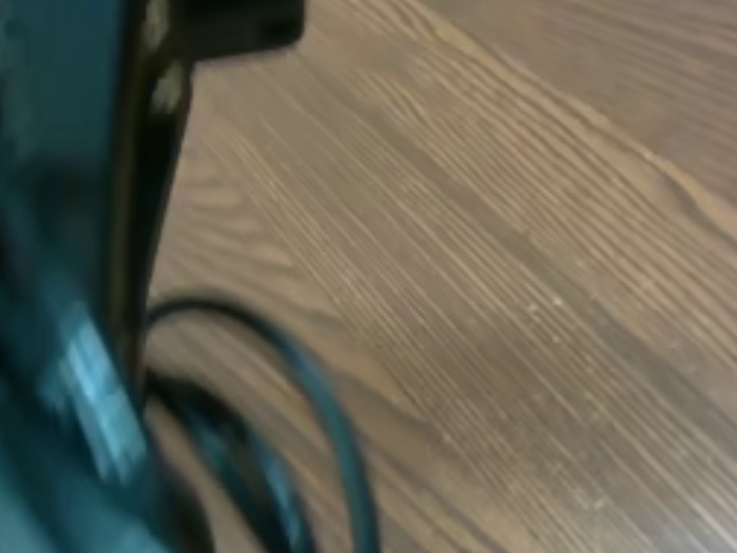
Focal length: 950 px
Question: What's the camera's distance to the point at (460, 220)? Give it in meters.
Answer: Somewhere near 0.487 meters.

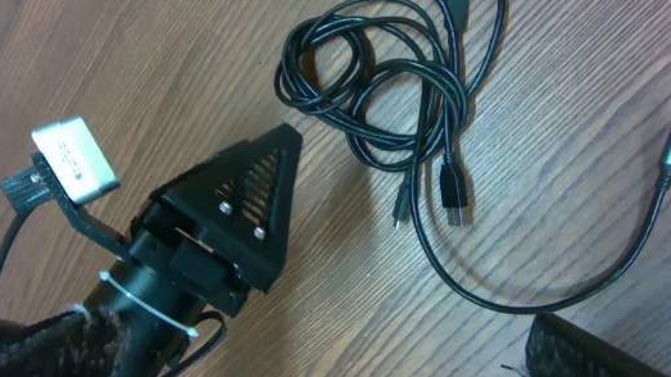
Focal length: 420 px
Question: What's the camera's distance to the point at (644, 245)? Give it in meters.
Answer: Somewhere near 0.249 meters.

